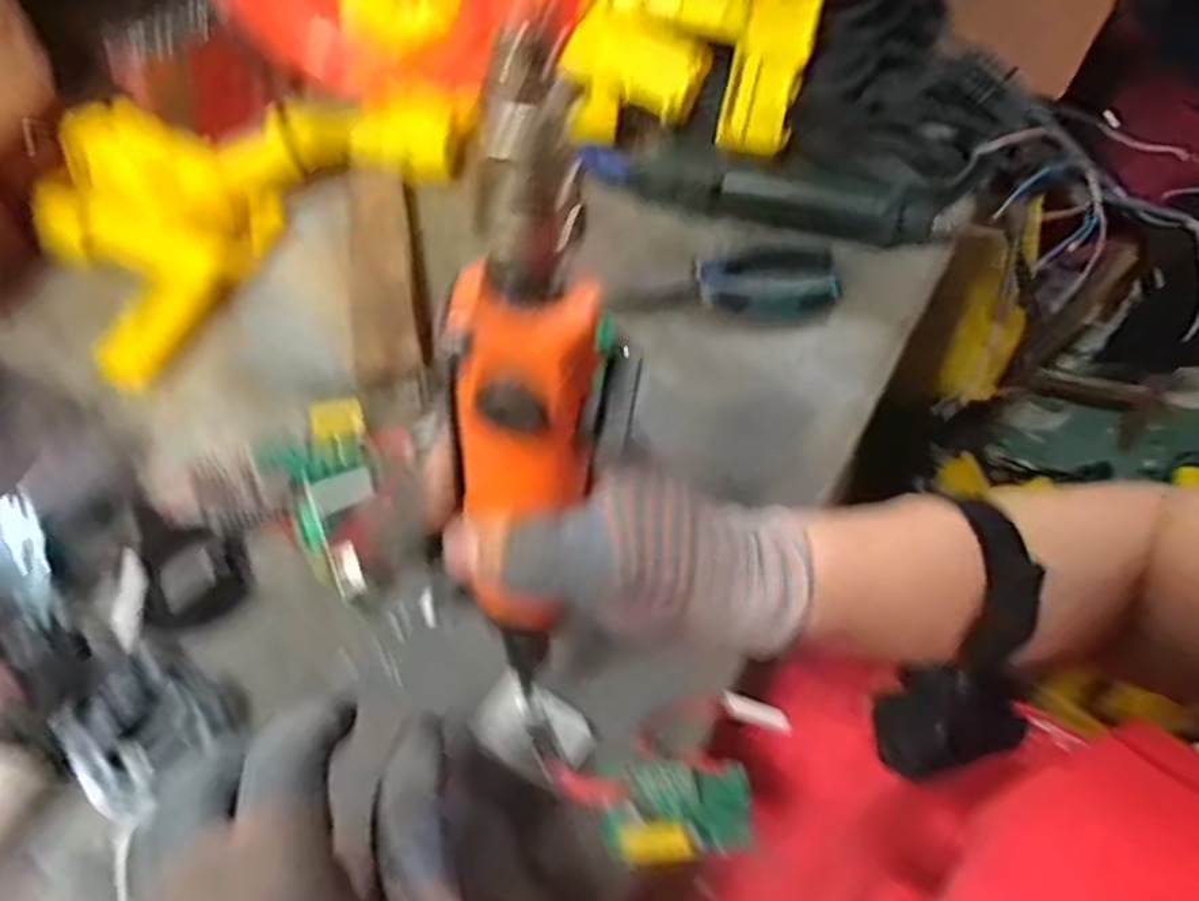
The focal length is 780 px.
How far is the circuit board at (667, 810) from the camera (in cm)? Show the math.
Edge pixels: (601, 813), (751, 812)
Physical span parallel to the image plane: about 6.4 cm
Span in pixels = sqrt((751 - 601)^2 + (813 - 812)^2) = 150 px
Depth = focal length * physical span / span in pixels = 780 * 6.4 / 150 = 33.3 cm
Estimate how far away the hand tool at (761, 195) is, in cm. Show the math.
Edge pixels: (583, 163), (938, 219)
Physical span parallel to the image plane: about 25.0 cm
Span in pixels = sqrt((938 - 583)^2 + (219 - 163)^2) = 359 px
Depth = focal length * physical span / span in pixels = 780 * 25.0 / 359 = 54.3 cm
